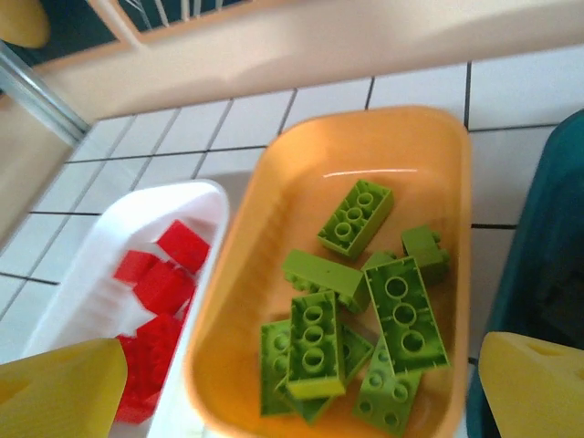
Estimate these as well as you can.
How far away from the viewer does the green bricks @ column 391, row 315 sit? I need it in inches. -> Approximately 8.4 in.
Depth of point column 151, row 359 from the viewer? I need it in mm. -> It's 281 mm away.
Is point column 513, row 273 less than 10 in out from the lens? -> Yes
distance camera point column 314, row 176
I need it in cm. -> Looks like 33.6 cm.
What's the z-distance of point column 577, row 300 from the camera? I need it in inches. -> Depth: 8.0 in.
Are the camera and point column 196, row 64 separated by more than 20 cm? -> Yes
